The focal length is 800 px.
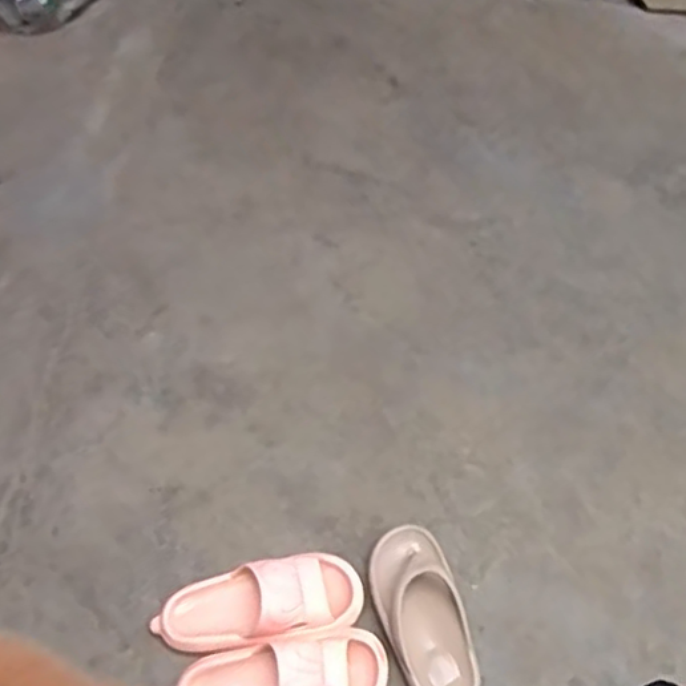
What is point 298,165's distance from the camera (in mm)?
1515

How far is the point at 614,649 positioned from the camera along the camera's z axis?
898mm

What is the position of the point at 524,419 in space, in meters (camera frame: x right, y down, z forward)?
(0.273, 0.115, 1.161)

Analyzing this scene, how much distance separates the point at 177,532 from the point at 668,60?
146.1 centimetres

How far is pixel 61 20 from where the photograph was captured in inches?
72.24

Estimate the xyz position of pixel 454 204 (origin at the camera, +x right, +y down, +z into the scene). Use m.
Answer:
(0.204, -0.242, 1.451)

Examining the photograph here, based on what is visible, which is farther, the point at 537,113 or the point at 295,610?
the point at 537,113

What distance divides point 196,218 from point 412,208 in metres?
0.367

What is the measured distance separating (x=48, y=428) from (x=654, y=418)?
859 millimetres

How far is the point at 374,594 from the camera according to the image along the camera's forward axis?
940 millimetres

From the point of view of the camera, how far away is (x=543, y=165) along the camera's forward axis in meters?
1.543

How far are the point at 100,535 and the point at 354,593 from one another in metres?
0.341

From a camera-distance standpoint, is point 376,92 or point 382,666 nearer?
point 382,666

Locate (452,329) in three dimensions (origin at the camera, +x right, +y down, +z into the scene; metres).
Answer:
(0.177, -0.019, 1.262)

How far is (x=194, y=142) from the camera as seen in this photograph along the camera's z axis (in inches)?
59.88

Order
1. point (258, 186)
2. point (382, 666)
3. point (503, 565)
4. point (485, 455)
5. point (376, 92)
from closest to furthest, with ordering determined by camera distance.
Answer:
point (382, 666)
point (503, 565)
point (485, 455)
point (258, 186)
point (376, 92)

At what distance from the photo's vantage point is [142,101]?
161.9cm

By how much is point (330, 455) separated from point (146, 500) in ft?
0.806

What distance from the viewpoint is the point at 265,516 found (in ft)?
3.427

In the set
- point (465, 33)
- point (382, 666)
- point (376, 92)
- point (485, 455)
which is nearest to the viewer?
point (382, 666)

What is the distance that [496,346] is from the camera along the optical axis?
1.253 metres

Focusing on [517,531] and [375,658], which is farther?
[517,531]

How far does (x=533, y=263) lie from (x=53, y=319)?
766 mm
